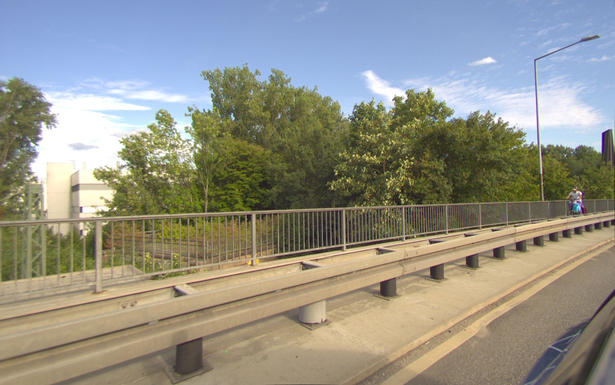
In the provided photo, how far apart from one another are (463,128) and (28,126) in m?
85.9

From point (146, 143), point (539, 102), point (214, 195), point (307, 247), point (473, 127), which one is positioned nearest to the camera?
point (539, 102)

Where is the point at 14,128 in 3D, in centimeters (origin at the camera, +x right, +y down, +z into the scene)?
(-6166, -1233, 6792)

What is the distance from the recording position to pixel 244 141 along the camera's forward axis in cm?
3763

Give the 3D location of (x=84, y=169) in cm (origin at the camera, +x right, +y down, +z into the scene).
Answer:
(-5457, -451, 7914)

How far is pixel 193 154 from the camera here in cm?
3293

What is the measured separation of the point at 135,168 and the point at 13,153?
60.3 m

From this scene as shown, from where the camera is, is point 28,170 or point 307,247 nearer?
point 307,247

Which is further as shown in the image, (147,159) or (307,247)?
(147,159)

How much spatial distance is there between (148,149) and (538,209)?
2981 cm

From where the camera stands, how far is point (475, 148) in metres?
21.9

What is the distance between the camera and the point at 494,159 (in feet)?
61.2

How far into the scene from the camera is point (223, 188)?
123 ft

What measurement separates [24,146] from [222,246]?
80.6 m

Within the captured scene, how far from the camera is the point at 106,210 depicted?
31404 mm

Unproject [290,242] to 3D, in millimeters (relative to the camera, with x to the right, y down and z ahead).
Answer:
(-1016, 4025, 24853)

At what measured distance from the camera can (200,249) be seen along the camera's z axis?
1992 cm

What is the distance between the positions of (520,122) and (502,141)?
1609mm

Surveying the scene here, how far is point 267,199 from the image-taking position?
37.1m

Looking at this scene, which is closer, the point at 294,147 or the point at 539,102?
the point at 539,102

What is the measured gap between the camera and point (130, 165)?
32.5 meters

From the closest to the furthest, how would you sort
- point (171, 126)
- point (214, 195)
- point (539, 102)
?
1. point (539, 102)
2. point (171, 126)
3. point (214, 195)

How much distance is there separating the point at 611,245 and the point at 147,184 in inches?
1331
